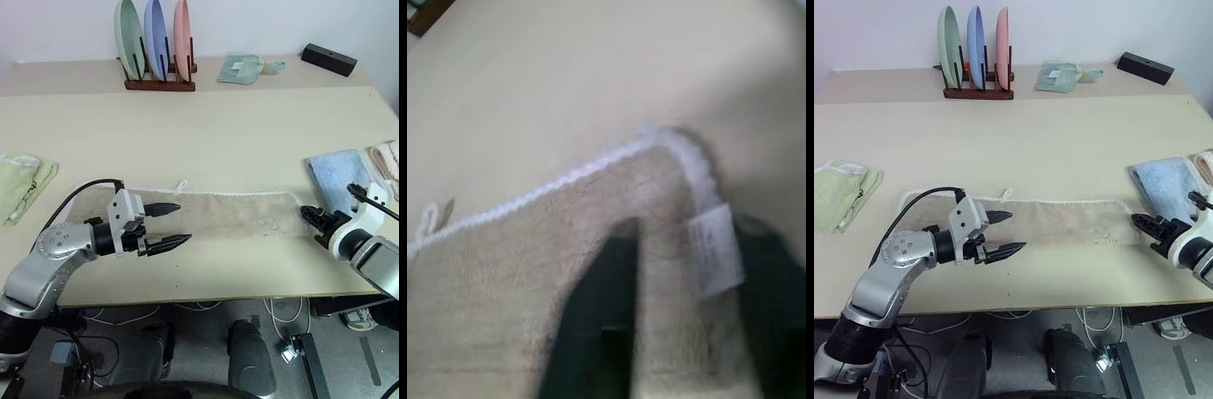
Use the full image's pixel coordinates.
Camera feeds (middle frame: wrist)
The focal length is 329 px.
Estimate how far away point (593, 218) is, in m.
0.143
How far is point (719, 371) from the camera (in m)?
0.090
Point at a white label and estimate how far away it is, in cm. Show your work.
Location: (714, 249)
Opposite edges: (707, 211), (724, 291)
Span in pixels = √((724 − 707)² + (291 − 211)²) = 82 px
True span ≈ 2.6 cm
Depth = focal length × true span ÷ span in pixels = 329 × 2.6 ÷ 82 = 10.4 cm
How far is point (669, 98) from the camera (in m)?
0.154
